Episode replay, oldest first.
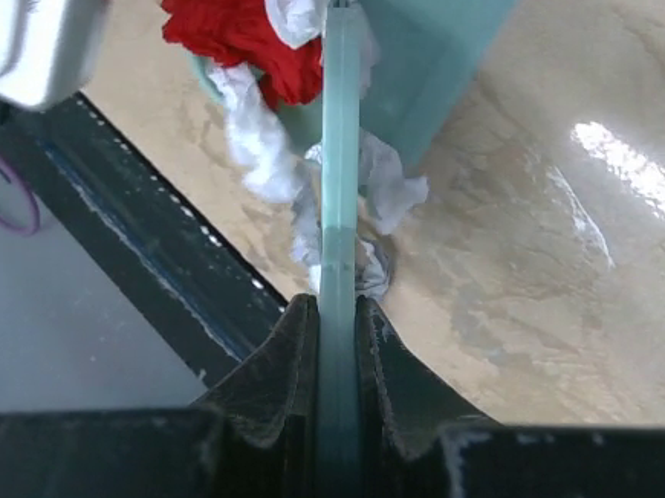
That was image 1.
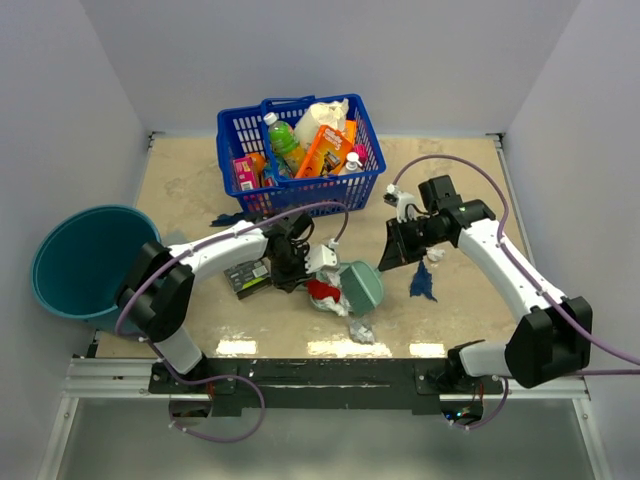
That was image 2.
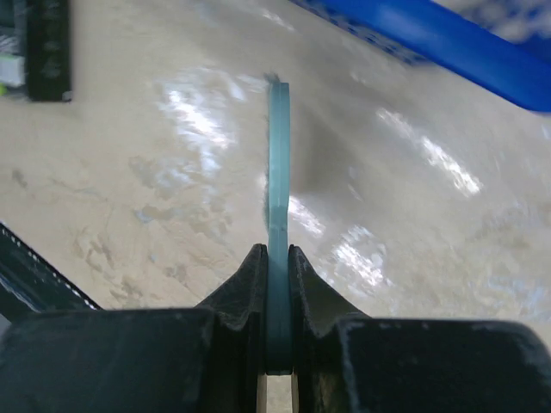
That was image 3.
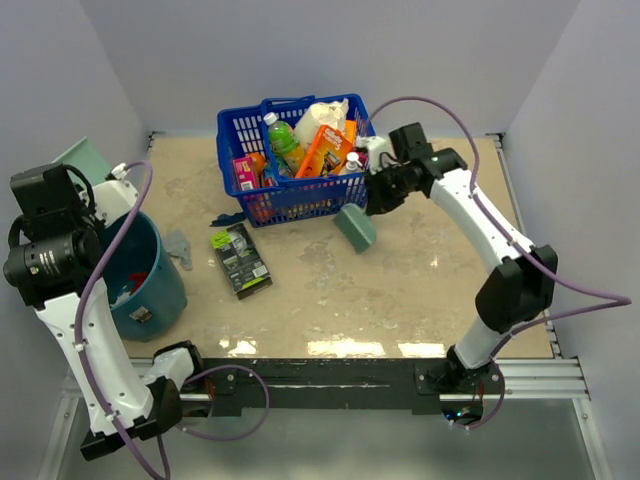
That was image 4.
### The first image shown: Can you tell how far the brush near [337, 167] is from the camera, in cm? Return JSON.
{"answer_cm": 15.6}

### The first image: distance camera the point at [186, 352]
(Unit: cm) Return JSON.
{"answer_cm": 44.5}

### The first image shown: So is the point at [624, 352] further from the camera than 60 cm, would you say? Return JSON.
{"answer": false}

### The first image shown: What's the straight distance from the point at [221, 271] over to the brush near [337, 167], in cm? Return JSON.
{"answer_cm": 25.6}

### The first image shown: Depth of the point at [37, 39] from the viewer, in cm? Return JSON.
{"answer_cm": 14.7}

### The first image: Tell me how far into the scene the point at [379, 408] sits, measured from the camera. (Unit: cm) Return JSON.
{"answer_cm": 8.2}

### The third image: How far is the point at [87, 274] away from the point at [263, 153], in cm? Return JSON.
{"answer_cm": 26.8}

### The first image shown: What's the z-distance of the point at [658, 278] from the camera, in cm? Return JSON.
{"answer_cm": 24.6}

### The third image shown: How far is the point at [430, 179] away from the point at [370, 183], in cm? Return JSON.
{"answer_cm": 5.2}

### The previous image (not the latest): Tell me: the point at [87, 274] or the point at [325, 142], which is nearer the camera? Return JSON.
{"answer": "point at [325, 142]"}

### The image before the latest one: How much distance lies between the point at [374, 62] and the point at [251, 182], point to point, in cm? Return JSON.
{"answer_cm": 15.2}

